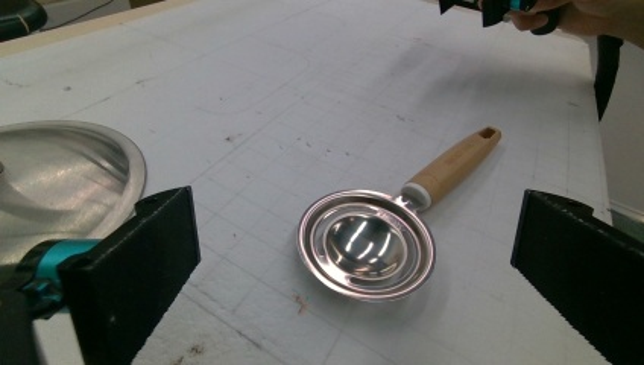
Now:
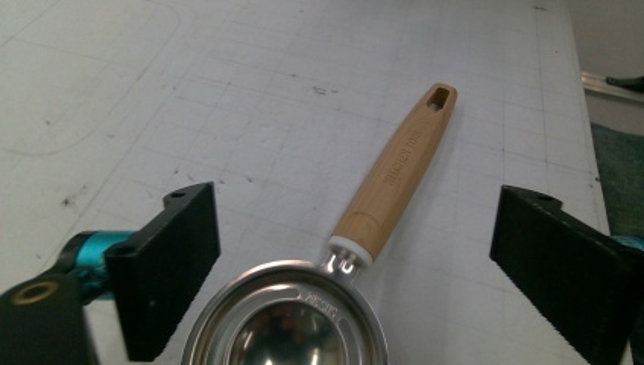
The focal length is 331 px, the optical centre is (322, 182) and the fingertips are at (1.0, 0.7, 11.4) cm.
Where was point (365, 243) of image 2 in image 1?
[428, 189]
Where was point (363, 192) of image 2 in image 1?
[429, 166]
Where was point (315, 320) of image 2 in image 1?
[386, 229]
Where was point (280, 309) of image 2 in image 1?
[363, 218]
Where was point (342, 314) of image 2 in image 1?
[406, 229]
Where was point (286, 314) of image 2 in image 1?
[366, 222]
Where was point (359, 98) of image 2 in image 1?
[428, 127]
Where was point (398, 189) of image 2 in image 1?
[454, 169]
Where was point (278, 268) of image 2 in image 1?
[365, 194]
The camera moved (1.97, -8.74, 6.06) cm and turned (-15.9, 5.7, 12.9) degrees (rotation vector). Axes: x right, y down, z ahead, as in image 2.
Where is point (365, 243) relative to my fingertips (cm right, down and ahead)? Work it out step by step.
In image 1: (428, 189)
Lens distortion: small
Without the rotation = (428, 189) rotated by (15.9, -5.7, -12.9) degrees = (385, 76)
Shift in y = 76 - 243 = -167 px
Pixels from centre = 76 - 182 = -106 px
Depth = (focal length × move down - pixels from centre × move ahead) / shift = (331 × (-8.74) - (-106) × 6.06) / (-167) = (-2892.94 - (-642.36)) / (-167) = -2250.58 / (-167) = 13.5 cm
Right of the camera = (x - centre x) × depth / focal length = (365 - 322) × 13.5 / 331 = 1.8 cm
Down from the camera = (y - centre y) × depth / focal length = (243 - 182) × 13.5 / 331 = 2.5 cm
From the fingertips = (right, down, depth) - fingertips = (1.8, 2.5, 13.5) - (1.0, 0.7, 11.4) = (0.8, 1.8, 2.1) cm
Would closing now pinch that exact spot? no
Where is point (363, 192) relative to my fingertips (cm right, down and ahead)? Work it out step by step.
In image 1: (429, 166)
Lens distortion: small
Without the rotation = (429, 166) rotated by (15.9, -5.7, -12.9) degrees = (382, 51)
Shift in y = 51 - 192 = -141 px
Pixels from centre = 51 - 182 = -131 px
Depth = (focal length × move down - pixels from centre × move ahead) / shift = (331 × (-8.74) - (-131) × 6.06) / (-141) = (-2892.94 - (-793.86)) / (-141) = -2099.08 / (-141) = 14.9 cm
Right of the camera = (x - centre x) × depth / focal length = (363 - 322) × 14.9 / 331 = 1.8 cm
Down from the camera = (y - centre y) × depth / focal length = (192 - 182) × 14.9 / 331 = 0.5 cm
From the fingertips = (right, down, depth) - fingertips = (1.8, 0.5, 14.9) - (1.0, 0.7, 11.4) = (0.8, -0.2, 3.5) cm
Would closing now pinch that exact spot? no
